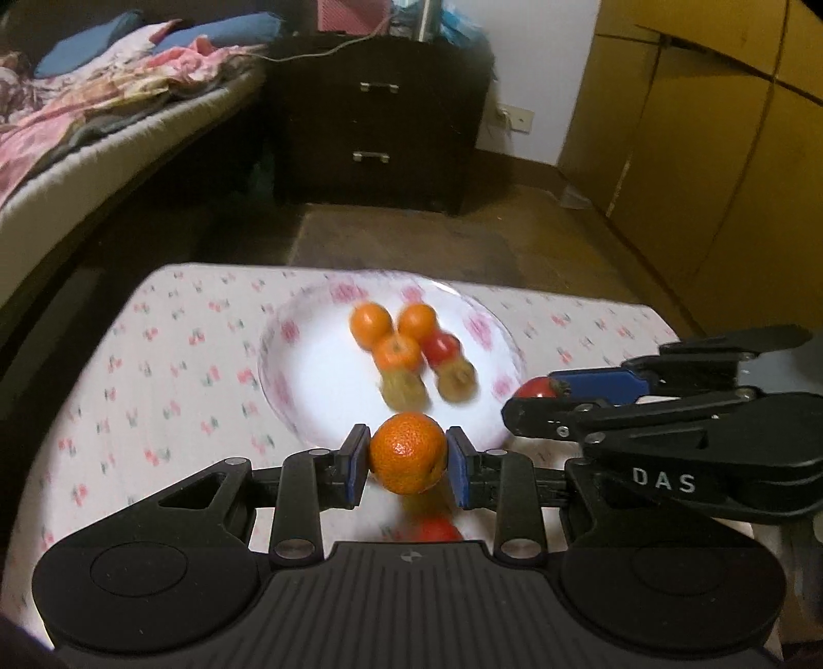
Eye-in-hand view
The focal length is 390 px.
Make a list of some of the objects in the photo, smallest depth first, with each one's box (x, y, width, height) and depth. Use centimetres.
1. red fruit: [410, 517, 53, 26], 18.9 cm
2. white floral plate: [259, 271, 266, 180], 26.6 cm
3. red fruit: [420, 330, 42, 39], 27.5 cm
4. dark wooden cabinet: [265, 33, 228, 181], 86.7 cm
5. white wall outlet: [497, 103, 37, 31], 121.3 cm

